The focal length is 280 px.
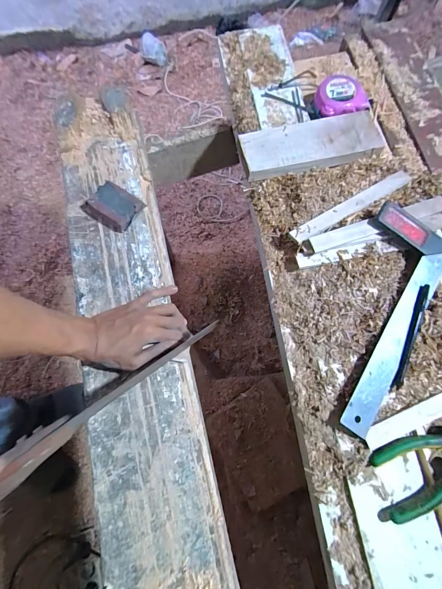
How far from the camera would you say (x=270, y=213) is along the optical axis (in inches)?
17.56

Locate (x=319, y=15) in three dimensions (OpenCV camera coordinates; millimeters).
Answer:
(506, -1438, 1435)

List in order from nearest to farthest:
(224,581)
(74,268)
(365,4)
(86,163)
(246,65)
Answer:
1. (224,581)
2. (74,268)
3. (86,163)
4. (246,65)
5. (365,4)

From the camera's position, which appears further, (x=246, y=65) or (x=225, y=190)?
(x=225, y=190)

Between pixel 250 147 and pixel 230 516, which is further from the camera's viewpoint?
pixel 230 516

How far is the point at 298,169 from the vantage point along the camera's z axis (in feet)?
1.462

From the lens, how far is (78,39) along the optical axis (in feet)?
4.845

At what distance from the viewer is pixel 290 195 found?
44.3 centimetres

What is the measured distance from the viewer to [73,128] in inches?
18.51

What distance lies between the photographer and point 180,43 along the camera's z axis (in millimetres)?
1516

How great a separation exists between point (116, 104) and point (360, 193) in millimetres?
438

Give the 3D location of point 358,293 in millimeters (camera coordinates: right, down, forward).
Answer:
(197, -1, 398)

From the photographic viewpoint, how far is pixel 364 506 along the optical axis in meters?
0.331

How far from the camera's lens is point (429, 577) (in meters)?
0.307

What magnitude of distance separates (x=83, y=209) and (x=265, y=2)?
177.2cm

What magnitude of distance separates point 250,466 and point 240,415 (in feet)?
0.372

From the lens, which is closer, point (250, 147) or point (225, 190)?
point (250, 147)

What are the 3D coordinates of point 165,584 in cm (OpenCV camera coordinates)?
(-6.0, 31.5, 30.2)

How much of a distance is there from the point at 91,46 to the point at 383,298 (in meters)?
1.968

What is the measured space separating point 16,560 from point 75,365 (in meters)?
0.520

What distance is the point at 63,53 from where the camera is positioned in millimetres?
1493

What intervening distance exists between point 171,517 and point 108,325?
237 mm

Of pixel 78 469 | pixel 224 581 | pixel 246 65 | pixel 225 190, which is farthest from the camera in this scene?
pixel 225 190
